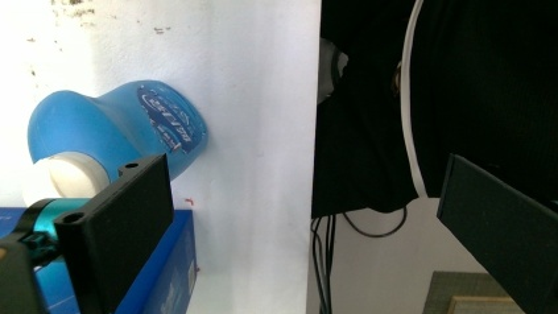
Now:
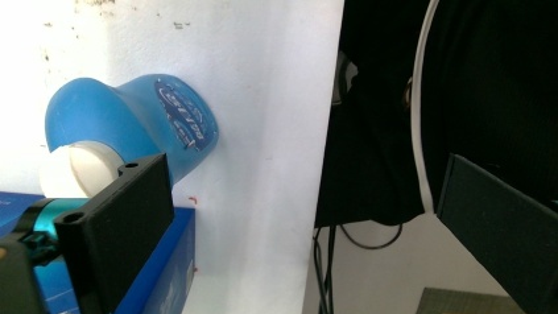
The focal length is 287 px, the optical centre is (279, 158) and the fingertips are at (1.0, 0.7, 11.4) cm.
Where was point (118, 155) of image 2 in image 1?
[98, 163]
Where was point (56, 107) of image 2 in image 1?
[36, 121]
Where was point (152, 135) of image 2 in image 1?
[133, 141]
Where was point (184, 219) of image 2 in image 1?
[181, 221]
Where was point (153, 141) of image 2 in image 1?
[134, 148]
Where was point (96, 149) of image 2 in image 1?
[76, 160]
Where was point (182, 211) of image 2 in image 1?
[179, 213]
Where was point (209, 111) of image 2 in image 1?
[196, 113]
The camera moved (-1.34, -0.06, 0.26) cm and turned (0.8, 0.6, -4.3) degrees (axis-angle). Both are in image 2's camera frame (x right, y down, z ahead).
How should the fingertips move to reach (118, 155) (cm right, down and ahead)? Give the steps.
Match in image 1: (98, 163)
Lens distortion: small
With the camera's turn undone = (98, 163) rotated by (-0.8, -0.6, 4.3) degrees = (94, 153)
Parallax in x = 94 − 118 = -24 px
Pixels from centre = 94 − 279 = -185 px
Depth = (focal length × move right − pixels from centre × move ahead) ÷ parallax = (287 × (-1.34) − (-185) × 0.26) ÷ (-24) = (-384.58 − (-48.1)) ÷ (-24) = -336.48 ÷ (-24) = 14.0 cm
Right of the camera = (x − centre x) × depth ÷ focal length = (118 − 279) × 14.0 ÷ 287 = -7.9 cm
Down from the camera = (y − centre y) × depth ÷ focal length = (155 − 158) × 14.0 ÷ 287 = -0.1 cm
From the fingertips = (right, down, depth) − fingertips = (-7.9, -0.1, 14.0) − (1.0, 0.7, 11.4) = (-8.9, -0.8, 2.6) cm
Is that point where the fingertips would close? no
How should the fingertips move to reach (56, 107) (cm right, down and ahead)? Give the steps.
Match in image 1: (36, 121)
Lens distortion: small
With the camera's turn undone = (36, 121) rotated by (-0.8, -0.6, 4.3) degrees = (35, 106)
Parallax in x = 35 − 56 = -21 px
Pixels from centre = 35 − 279 = -244 px
Depth = (focal length × move right − pixels from centre × move ahead) ÷ parallax = (287 × (-1.34) − (-244) × 0.26) ÷ (-21) = (-384.58 − (-63.44)) ÷ (-21) = -321.14 ÷ (-21) = 15.3 cm
Right of the camera ≈ -12.1 cm
Down from the camera ≈ -2.7 cm
From the fingertips = (right, down, depth) − fingertips = (-12.1, -2.7, 15.3) − (1.0, 0.7, 11.4) = (-13.1, -3.4, 3.9) cm
Is that point where the fingertips would close? no
